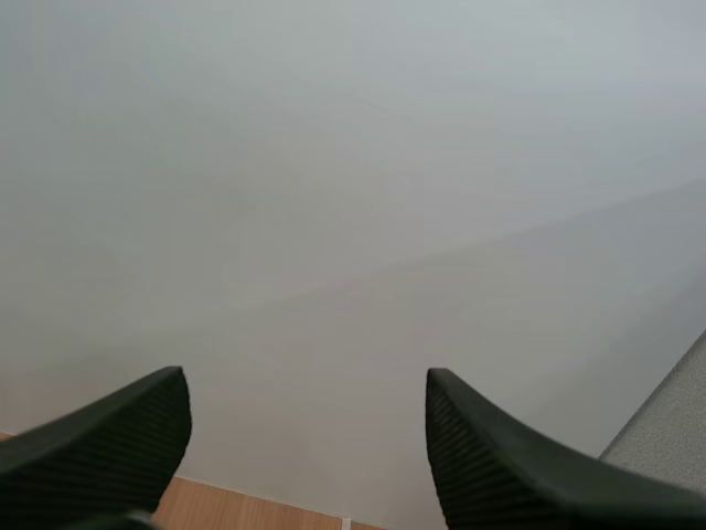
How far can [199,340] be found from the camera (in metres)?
0.458

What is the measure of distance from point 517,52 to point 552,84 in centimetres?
3.9

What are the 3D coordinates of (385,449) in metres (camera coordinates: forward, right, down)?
(0.531, 0.037, 0.225)

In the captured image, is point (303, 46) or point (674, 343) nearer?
point (303, 46)

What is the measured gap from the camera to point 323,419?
508 mm

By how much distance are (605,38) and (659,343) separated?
32.8cm

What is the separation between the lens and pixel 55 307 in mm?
444

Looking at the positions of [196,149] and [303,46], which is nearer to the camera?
[303,46]

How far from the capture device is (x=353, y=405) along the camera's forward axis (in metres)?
0.499

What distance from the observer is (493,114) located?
1.147 ft

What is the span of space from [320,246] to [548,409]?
33.7 centimetres

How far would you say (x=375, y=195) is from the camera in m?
0.381

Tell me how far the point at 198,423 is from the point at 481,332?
13.86 inches

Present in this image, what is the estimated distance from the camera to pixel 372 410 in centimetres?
50.2

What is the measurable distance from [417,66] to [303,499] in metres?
0.540

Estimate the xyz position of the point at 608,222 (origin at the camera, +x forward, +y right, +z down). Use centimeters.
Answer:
(39.6, 23.5, -4.4)

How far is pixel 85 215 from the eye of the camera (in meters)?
0.394

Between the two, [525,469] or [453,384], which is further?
[453,384]

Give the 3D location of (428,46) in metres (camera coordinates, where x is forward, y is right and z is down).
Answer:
(0.327, 0.056, -0.171)

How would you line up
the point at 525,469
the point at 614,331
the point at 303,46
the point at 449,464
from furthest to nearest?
the point at 614,331
the point at 303,46
the point at 449,464
the point at 525,469

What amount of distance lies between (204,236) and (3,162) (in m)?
0.182

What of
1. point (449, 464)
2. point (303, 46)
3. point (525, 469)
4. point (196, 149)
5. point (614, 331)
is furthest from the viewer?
point (614, 331)

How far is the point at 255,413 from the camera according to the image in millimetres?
506
